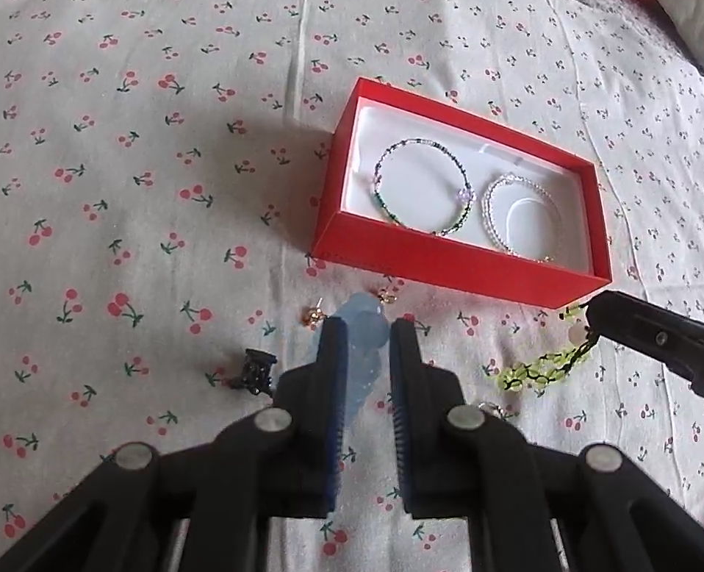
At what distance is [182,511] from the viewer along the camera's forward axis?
6.8cm

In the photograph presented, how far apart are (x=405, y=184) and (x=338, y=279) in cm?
6.5

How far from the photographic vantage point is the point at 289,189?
0.862 feet

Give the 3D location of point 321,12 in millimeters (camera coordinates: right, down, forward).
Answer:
(-27, -223, 322)

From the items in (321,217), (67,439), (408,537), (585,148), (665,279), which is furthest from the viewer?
(585,148)

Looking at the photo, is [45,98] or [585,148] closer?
[45,98]

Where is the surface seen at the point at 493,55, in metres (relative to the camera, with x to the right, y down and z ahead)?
(0.134, -0.214, 0.371)

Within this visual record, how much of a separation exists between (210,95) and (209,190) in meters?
0.073

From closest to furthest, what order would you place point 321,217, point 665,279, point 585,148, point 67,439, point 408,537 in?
point 67,439 < point 408,537 < point 321,217 < point 665,279 < point 585,148

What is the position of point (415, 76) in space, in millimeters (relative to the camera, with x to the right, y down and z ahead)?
(50, -164, 327)

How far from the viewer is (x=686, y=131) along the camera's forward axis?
17.75 inches

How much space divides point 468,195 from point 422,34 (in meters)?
0.180

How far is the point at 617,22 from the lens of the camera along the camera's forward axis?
0.466 metres

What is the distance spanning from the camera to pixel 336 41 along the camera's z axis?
319mm

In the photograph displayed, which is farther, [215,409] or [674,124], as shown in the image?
[674,124]

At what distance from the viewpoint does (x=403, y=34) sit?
1.107 feet

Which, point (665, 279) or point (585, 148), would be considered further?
point (585, 148)

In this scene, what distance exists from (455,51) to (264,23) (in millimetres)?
165

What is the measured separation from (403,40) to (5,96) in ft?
1.032

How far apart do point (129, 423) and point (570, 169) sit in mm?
312

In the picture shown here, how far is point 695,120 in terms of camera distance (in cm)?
46.0

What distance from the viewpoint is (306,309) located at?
24.0 centimetres

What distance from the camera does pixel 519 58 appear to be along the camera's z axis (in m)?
0.384
